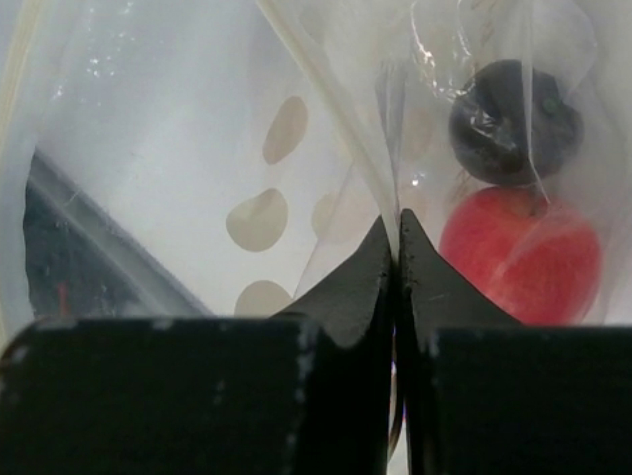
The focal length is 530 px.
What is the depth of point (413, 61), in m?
0.394
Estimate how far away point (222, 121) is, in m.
0.517
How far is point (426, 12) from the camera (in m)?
0.396
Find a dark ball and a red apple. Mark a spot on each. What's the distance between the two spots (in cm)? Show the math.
Dark ball: at (491, 139), depth ≈ 36.6 cm
Red apple: at (521, 226), depth ≈ 35.4 cm
Difference across the image ≈ 6.3 cm
Depth difference = 36.6 − 35.4 = 1.2 cm
Distance = √(difference across the image² + depth difference²) = √(6.3² + 1.2²) = 6.4 cm
